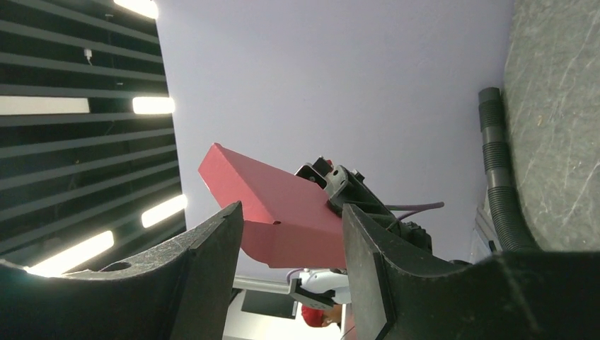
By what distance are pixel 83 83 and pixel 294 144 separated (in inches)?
76.60

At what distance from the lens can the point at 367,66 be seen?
743 mm

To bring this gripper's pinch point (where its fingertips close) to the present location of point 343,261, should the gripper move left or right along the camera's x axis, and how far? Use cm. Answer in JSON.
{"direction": "right", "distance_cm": 3.2}

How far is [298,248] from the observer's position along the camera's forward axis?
17.4 centimetres

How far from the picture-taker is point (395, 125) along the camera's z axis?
30.24 inches

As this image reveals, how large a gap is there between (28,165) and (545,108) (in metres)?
2.379

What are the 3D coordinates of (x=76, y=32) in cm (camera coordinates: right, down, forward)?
(-146.9, -87.4, 194.9)

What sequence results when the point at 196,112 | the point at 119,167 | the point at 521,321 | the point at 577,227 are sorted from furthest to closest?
1. the point at 119,167
2. the point at 196,112
3. the point at 577,227
4. the point at 521,321

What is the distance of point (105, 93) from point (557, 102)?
8.075ft

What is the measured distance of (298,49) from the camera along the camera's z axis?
76.7 centimetres

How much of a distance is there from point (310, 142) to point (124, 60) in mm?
2147

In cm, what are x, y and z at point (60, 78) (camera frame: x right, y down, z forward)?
(-151.9, -55.4, 188.2)

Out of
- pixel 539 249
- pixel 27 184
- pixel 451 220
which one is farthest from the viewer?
pixel 27 184

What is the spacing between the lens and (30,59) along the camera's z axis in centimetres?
170.1

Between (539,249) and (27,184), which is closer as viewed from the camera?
(539,249)

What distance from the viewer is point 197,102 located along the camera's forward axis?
872 mm

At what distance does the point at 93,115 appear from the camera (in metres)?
2.049

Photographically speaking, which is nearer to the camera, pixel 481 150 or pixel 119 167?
pixel 481 150

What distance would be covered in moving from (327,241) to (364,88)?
2.058ft

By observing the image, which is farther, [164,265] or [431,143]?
[431,143]

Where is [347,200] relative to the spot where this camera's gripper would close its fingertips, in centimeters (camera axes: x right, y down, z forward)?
(5.0, 1.5, 17.6)

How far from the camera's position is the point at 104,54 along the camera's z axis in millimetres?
2122

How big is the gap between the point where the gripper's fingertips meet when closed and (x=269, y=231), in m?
0.021

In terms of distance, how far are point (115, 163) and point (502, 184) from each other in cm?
254.5

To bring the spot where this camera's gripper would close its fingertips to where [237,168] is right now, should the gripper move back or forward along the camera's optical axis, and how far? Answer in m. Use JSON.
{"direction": "forward", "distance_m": 0.043}

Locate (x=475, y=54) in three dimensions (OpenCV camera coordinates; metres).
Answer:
(0.383, -0.257, 0.686)

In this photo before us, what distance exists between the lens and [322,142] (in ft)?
2.700
